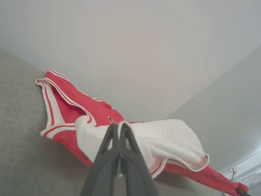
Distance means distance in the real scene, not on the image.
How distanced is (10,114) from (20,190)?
0.089 metres

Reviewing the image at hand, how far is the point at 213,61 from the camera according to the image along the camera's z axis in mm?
621

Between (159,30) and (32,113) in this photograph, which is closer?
(32,113)

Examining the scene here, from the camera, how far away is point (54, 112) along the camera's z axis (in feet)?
0.758

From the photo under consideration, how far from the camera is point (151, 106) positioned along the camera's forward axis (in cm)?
68.8

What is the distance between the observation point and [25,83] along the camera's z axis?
23.9 cm

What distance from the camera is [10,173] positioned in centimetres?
14.0

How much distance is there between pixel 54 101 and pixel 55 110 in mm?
21

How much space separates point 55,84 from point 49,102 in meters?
0.046

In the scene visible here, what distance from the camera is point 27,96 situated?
221 mm

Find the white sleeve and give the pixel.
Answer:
(161,142)

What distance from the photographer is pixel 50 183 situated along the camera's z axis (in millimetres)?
160

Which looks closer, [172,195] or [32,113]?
[32,113]

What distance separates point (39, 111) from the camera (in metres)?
0.218

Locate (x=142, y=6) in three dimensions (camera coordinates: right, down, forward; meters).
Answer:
(0.031, -0.257, 0.464)

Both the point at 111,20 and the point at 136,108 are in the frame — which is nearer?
the point at 111,20

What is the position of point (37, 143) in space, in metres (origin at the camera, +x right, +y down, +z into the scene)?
(-0.108, 0.052, 0.181)
